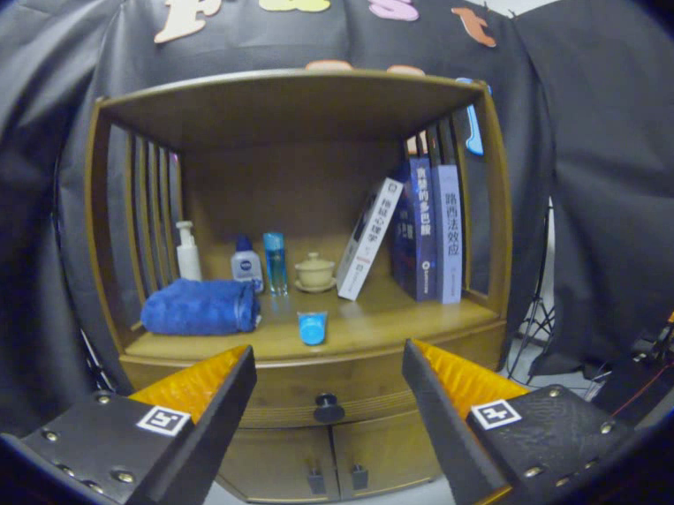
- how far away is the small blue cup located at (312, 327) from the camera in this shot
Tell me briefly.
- Roughly 34.1 cm.
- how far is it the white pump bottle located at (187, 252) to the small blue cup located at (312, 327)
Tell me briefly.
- 33.7 cm
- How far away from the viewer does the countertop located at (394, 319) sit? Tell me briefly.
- 41.4 cm or so.
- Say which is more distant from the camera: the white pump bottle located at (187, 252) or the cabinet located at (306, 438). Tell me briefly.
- The white pump bottle, by depth.
